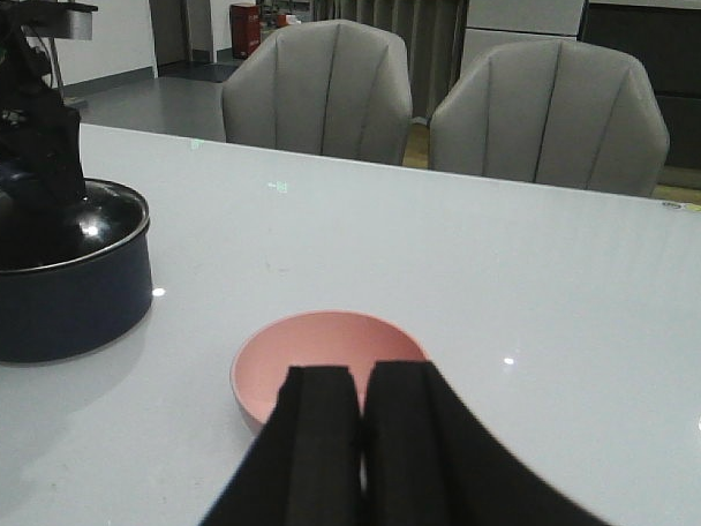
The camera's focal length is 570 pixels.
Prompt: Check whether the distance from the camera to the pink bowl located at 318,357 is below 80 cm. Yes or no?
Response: yes

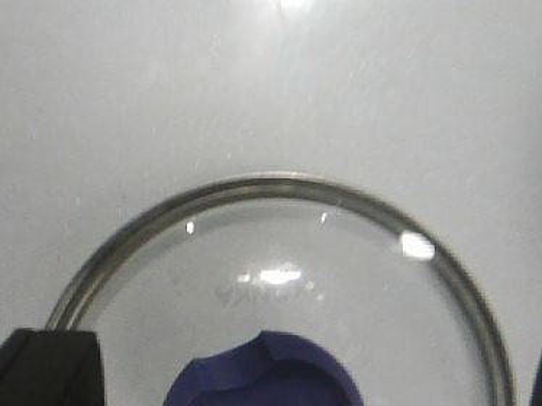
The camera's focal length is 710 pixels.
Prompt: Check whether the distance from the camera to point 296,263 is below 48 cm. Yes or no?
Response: yes

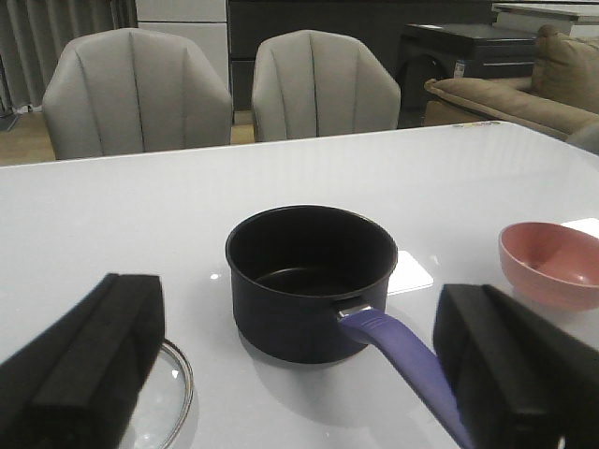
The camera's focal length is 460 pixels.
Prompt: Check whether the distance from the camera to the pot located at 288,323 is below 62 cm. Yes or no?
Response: yes

